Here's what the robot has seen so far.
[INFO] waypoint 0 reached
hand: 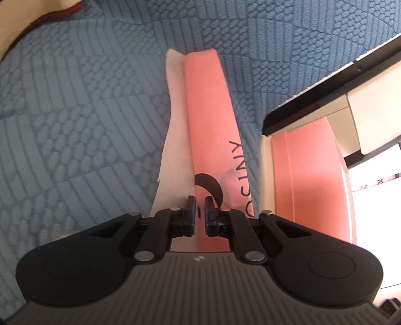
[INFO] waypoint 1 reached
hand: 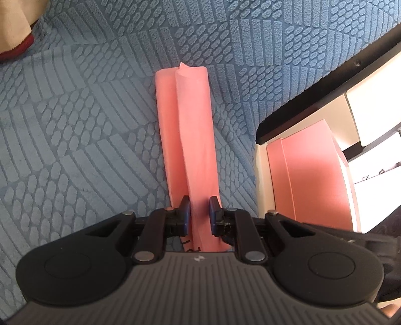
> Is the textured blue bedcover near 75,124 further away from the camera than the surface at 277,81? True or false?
False.
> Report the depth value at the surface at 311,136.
Approximately 24.6 cm.
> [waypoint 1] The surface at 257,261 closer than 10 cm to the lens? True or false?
True.
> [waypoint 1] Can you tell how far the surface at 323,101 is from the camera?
Approximately 24.9 cm.
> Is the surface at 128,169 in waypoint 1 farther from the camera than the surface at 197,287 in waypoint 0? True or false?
True.
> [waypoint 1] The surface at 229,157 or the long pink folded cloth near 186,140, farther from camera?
The surface at 229,157.
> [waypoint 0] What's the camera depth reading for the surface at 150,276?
Approximately 4.8 cm.
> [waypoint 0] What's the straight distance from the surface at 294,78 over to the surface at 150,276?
Approximately 29.8 cm.
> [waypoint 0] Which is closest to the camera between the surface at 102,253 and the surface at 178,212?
The surface at 102,253.
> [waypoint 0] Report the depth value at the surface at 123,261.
Approximately 5.2 cm.
